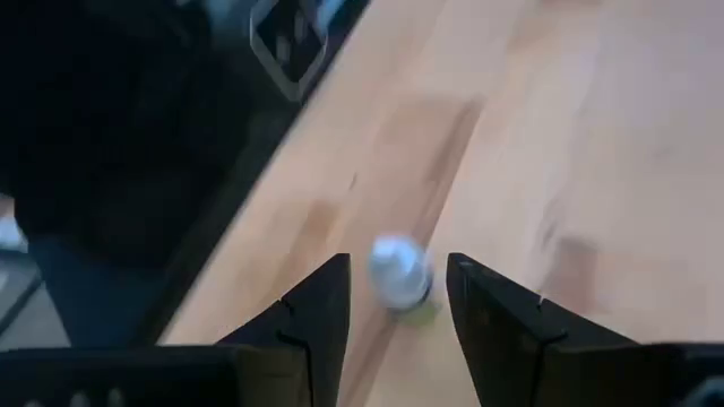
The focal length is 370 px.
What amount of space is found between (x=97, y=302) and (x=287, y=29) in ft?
0.57

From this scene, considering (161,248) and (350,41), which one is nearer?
(161,248)

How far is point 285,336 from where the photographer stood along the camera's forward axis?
6.0 centimetres

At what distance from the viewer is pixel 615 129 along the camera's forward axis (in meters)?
0.16

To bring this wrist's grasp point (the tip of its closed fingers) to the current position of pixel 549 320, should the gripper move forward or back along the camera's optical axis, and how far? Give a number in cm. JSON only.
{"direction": "back", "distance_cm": 4.4}

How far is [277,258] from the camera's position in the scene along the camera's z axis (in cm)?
17.5

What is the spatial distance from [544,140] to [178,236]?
19.0cm

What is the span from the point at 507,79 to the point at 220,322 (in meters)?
0.18

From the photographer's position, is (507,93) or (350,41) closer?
(507,93)

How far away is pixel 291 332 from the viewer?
6.1 centimetres

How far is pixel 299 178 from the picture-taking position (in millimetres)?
195

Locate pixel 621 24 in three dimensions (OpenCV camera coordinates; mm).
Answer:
(127, -91, 184)

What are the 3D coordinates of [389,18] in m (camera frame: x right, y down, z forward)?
(0.013, -0.121, 0.239)

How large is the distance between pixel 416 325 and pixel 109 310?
15.9 cm

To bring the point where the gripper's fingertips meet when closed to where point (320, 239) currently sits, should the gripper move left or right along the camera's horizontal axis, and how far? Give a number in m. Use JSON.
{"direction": "left", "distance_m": 0.033}

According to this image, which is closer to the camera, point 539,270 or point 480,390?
point 480,390

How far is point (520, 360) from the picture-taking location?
2.56 inches

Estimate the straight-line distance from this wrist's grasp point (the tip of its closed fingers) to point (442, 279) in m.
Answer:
0.04

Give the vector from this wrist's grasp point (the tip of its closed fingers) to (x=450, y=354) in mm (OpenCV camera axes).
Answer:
(19, 36, 25)

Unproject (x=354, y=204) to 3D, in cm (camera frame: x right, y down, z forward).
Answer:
(-0.7, 0.0, 17.7)

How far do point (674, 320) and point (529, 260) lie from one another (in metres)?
0.05

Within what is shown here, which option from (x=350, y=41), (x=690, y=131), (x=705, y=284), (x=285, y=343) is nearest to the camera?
(x=285, y=343)

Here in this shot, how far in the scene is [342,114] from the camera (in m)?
0.21

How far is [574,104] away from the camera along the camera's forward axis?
16.9 cm

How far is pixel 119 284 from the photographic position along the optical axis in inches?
7.60

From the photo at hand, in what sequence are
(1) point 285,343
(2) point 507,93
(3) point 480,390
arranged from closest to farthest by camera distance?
(1) point 285,343
(3) point 480,390
(2) point 507,93

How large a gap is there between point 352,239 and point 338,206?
0.064ft
